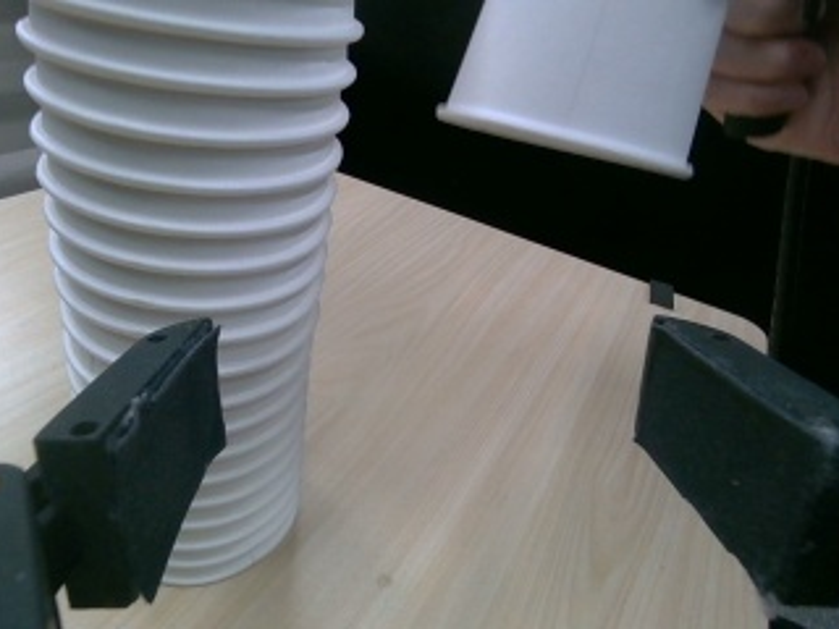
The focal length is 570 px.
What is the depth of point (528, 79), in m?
0.164
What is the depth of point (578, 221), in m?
0.627
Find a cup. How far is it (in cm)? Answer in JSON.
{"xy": [580, 79], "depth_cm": 16.1}
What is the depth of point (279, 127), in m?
0.146
